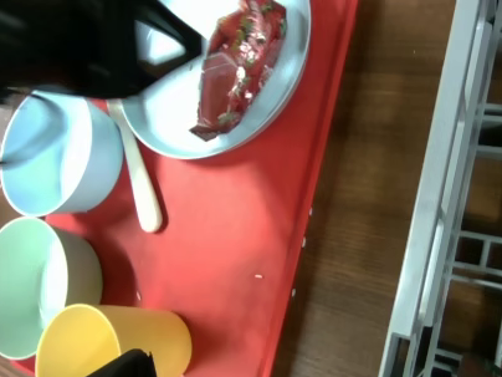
**Question:** Which side of the white spoon located at (147,204) is its far side from the gripper, right or left, as the camera sees it? Return JSON.
**Answer:** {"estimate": "left"}

**Question:** Moving sideways, through which edge could the plate located at (160,111) leave the frame after the shorter trip: left or right? Return JSON.
**Answer:** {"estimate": "left"}

